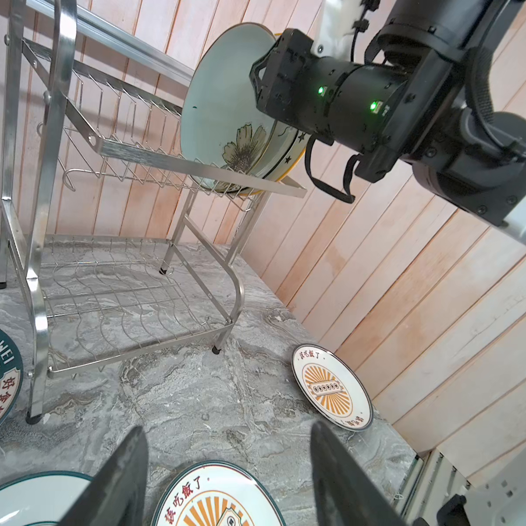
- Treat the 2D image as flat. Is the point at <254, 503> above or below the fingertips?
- Below.
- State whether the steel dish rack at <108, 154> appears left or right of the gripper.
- Left.
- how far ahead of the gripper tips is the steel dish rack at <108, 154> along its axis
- 16.6cm.
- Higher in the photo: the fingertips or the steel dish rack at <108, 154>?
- The steel dish rack at <108, 154>.
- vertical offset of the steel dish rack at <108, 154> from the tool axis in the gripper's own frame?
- Up by 6.0cm.
